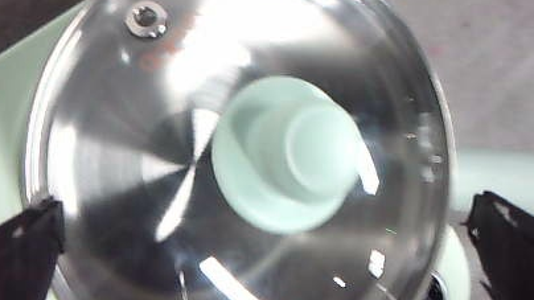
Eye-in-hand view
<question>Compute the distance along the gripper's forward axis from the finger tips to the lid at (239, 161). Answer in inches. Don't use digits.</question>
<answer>two inches</answer>
